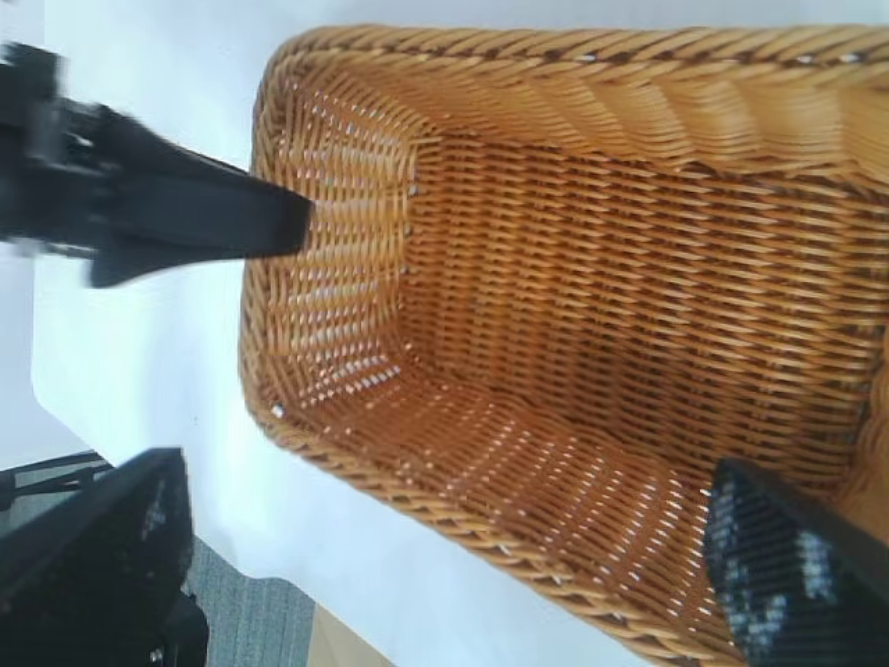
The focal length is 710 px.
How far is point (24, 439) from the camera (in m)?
0.644
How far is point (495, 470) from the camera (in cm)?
30.2
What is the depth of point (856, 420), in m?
0.256
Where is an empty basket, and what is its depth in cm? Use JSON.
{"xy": [625, 278], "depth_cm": 30.4}
